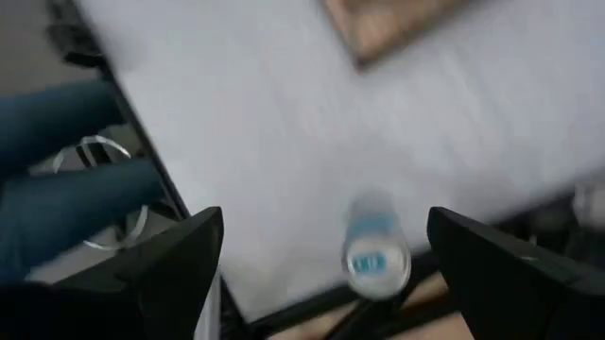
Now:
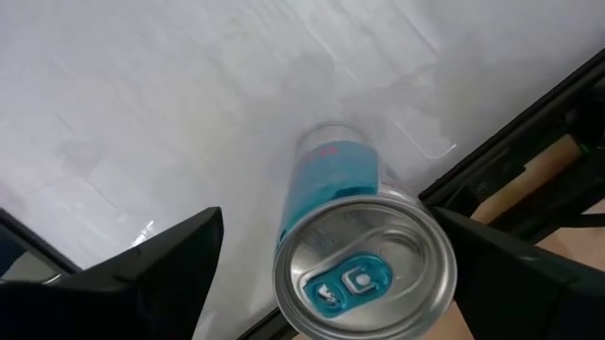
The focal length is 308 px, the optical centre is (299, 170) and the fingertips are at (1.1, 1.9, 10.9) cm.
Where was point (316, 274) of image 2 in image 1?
[358, 255]
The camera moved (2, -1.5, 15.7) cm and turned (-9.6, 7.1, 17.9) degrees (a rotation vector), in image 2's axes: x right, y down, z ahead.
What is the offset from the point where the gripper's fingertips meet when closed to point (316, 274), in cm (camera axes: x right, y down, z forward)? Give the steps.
In image 1: (358, 255)
Lens distortion: small
Corrected for the turn = (358, 255) rotated by (9.6, -7.1, -17.9) degrees = (333, 186)
Shift in y = 186 - 274 = -88 px
Pixels from centre = 186 - 170 = 16 px
Depth = (focal length * move down - pixels from centre * move ahead) / shift = (308 * (-1.5) - 16 * 15.7) / (-88) = (-462 - 251.2) / (-88) = -713.2 / (-88) = 8.1 cm
Right of the camera = (x - centre x) * depth / focal length = (316 - 299) * 8.1 / 308 = 0.4 cm
Down from the camera = (y - centre y) * depth / focal length = (274 - 170) * 8.1 / 308 = 2.7 cm
Offset = (right, down, depth) - fingertips = (0.4, 2.7, 8.1) - (1.1, 1.9, 10.9) = (-0.7, 0.8, -2.8) cm
Between the fingers? maybe
